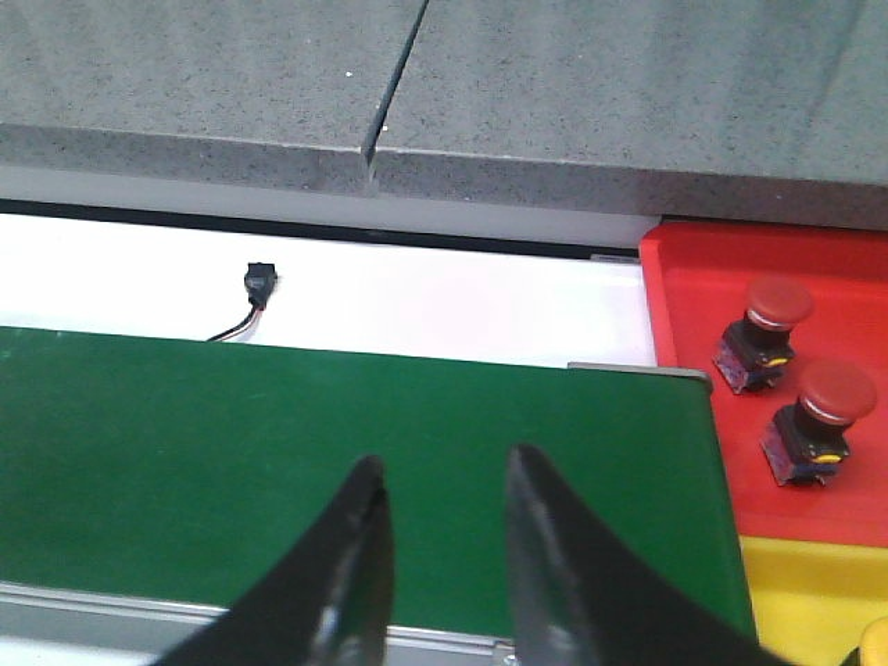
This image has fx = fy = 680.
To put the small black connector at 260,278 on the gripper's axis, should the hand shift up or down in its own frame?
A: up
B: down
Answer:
B
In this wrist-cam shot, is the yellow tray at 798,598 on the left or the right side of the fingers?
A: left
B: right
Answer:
B
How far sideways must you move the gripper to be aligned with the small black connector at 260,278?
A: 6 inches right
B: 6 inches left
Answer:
B
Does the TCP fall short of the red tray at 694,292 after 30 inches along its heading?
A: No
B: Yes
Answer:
A
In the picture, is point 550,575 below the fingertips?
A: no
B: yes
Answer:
B
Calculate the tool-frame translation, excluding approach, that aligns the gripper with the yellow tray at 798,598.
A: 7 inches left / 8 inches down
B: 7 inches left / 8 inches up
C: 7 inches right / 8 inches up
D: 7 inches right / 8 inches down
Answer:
D
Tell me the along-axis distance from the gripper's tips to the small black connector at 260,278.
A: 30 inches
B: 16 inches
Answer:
B
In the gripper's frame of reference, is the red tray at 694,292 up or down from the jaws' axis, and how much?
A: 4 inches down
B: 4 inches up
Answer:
A
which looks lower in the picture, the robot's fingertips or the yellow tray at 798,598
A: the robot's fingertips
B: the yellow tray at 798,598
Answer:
B
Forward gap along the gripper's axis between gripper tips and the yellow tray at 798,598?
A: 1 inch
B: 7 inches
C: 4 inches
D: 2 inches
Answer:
B
